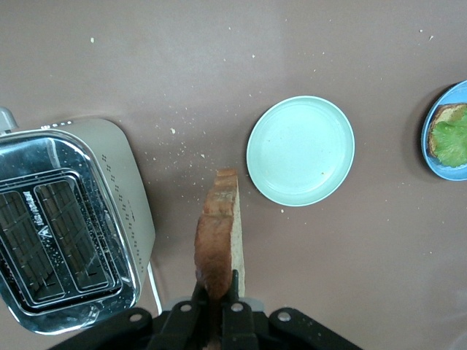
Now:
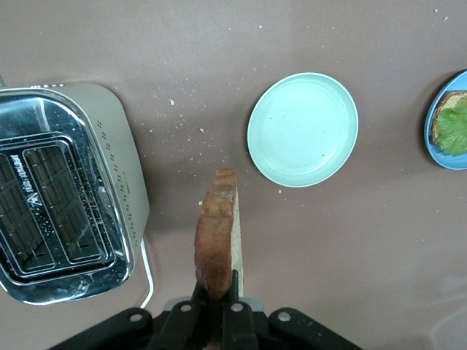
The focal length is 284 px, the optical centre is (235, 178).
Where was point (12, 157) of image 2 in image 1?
[24, 193]
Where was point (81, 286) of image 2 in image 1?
[91, 313]
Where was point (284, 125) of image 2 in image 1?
[282, 146]
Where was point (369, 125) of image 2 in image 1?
[366, 141]
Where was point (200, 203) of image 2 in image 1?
hidden
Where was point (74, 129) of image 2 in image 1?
[80, 165]
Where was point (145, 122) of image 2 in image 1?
[148, 150]
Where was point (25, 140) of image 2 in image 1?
[36, 177]
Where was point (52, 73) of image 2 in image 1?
[61, 110]
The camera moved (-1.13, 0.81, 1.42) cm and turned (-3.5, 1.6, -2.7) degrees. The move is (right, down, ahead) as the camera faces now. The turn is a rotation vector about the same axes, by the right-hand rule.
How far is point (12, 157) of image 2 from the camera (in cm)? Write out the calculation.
In image 1: (24, 193)
Lens distortion: small
Without the rotation = (24, 193) rotated by (3.5, -1.6, 2.7) degrees = (11, 165)
Disparity in y = 165 - 157 = 8 px, too small to triangulate
Depth by eye ≈ 27.5 cm
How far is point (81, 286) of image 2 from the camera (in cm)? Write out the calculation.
In image 1: (91, 313)
Lens distortion: small
Without the rotation = (91, 313) rotated by (3.5, -1.6, 2.7) degrees = (79, 287)
Disparity in x = 79 - 81 = -2 px, too small to triangulate
Depth by eye ≈ 33.7 cm
